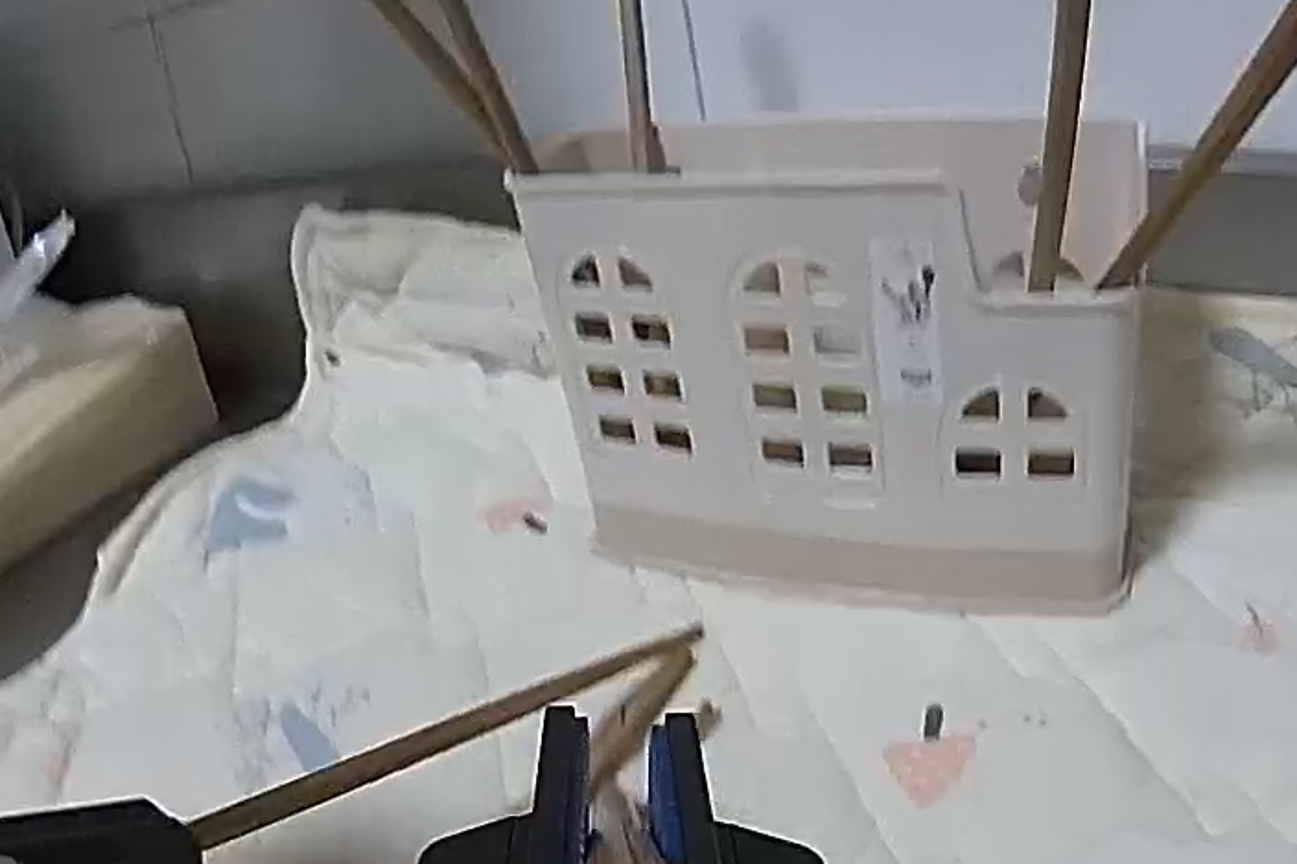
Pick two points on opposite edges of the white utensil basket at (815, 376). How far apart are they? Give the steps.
Physical size ≈ 15.2 cm
Edges: (828, 122), (828, 588)
Size in the image = 588 - 122 = 466 px
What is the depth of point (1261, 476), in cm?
36.0
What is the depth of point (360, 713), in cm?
35.2
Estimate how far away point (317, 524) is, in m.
0.456
